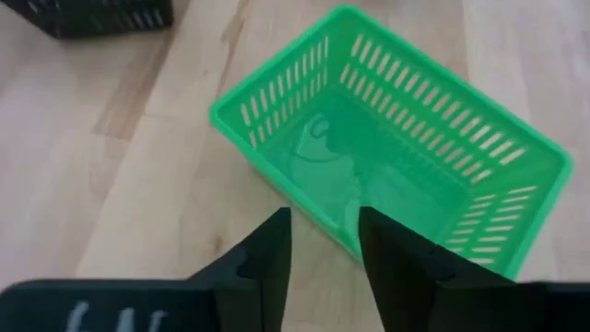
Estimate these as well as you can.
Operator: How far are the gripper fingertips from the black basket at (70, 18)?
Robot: 21.9 centimeters.
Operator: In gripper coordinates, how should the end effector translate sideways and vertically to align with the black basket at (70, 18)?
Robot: Left: 16.2 centimeters, up: 8.0 centimeters.
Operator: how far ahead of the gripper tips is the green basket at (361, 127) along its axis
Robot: 10.9 centimeters.
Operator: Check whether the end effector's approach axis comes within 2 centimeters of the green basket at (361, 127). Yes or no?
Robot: No.
